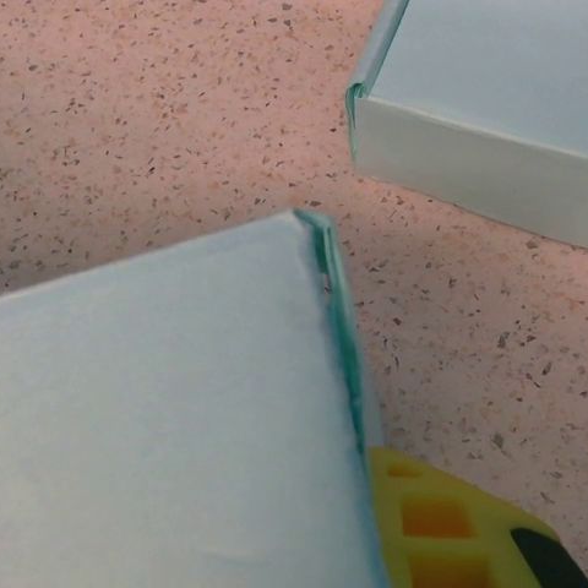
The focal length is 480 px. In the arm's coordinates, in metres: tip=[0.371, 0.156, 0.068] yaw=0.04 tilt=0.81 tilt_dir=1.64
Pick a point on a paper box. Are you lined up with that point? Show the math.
Paper box: pixel (165, 422)
Going straight down, the gripper lands at: (358, 475)
Gap right in the image ~ -0.027 m
Gap up in the image ~ 0.008 m
Image right, in the arm's axes = (cos(yaw), sin(yaw)) = (cos(0.04), sin(0.04)) = (0.999, 0.040)
Image up, in the arm's axes = (-sin(yaw), cos(yaw)) = (-0.040, 0.999)
Move = gap right * image right + gap up * image up = -0.027 * (0.999, 0.040) + 0.008 * (-0.040, 0.999) = (-0.027, 0.007) m
Goal = tip + move = (0.371, 0.156) + (-0.027, 0.007) = (0.344, 0.163) m
Distance to move = sqrt((-0.027)**2 + 0.007**2) = 0.028 m
Lined up (within 0.02 m)? 0.028 >= 0.02, so no
